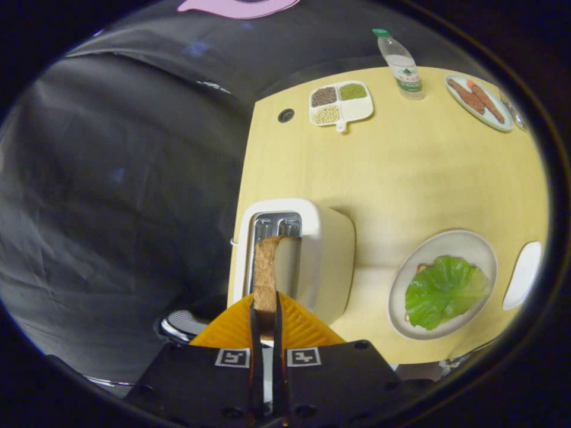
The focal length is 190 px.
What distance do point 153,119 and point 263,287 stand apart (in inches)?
26.38

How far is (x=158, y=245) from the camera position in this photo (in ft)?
1.794

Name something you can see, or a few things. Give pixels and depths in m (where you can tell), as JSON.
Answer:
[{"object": "green leaf", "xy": [445, 290]}, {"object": "grey-white plate", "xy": [469, 240]}, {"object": "table", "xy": [407, 172], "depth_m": 0.299}, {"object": "water bottle", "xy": [402, 64]}, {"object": "white toaster", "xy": [326, 255], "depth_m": 0.207}, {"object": "white tray", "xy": [523, 274]}]

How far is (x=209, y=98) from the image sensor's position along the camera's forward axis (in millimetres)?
574

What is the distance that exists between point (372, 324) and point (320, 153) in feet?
1.359

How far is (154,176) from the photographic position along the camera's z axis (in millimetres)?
509

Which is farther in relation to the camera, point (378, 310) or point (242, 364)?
point (378, 310)

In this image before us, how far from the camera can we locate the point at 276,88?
596 mm

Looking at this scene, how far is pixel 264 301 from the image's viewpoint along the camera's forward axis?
0.381 ft

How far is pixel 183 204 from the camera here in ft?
1.960

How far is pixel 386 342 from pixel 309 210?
0.316 m

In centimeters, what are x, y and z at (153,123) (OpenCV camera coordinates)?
(-41.6, -34.4, 45.9)

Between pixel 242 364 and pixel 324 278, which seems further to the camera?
pixel 324 278

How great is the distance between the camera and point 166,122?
1.611ft

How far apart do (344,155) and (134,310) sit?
0.881 m

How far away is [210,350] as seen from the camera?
0.197 feet

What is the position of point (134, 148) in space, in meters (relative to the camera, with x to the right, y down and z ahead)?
(-0.458, -0.243, 0.435)

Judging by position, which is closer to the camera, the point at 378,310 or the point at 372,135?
the point at 378,310
